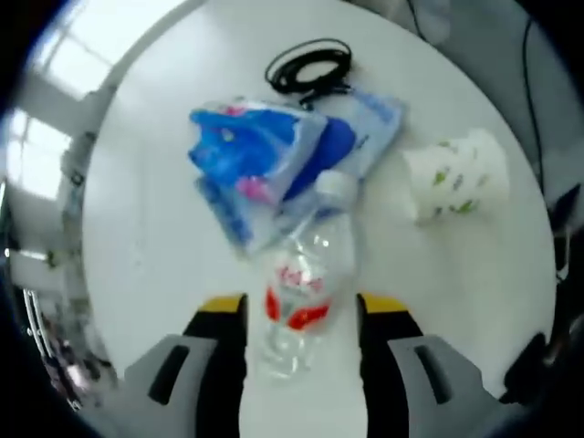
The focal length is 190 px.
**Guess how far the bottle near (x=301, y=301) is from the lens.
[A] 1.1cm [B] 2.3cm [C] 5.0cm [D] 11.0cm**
D

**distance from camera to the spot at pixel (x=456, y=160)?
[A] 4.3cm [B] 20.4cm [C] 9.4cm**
C

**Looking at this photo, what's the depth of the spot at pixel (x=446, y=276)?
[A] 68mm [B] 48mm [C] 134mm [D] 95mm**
C

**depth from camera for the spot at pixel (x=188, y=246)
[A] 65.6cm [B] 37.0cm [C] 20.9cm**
C

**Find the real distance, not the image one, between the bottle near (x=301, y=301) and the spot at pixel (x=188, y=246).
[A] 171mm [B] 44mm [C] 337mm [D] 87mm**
A

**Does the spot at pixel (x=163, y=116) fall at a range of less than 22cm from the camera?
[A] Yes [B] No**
B

